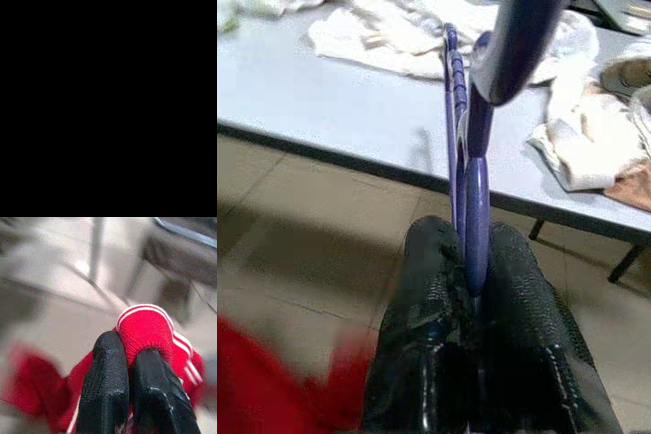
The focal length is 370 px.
The purple bar at pixel (474, 200) and point (331, 71): which is further from the camera? point (331, 71)
how far between point (331, 71) and the purple bar at pixel (474, 200)
(in m) Leave out the unit. 0.371
Point (296, 311) vs point (246, 49): is the first one farther from the camera? True or false? true
is point (327, 98) further away than 0.61 meters from cam
True or false? false
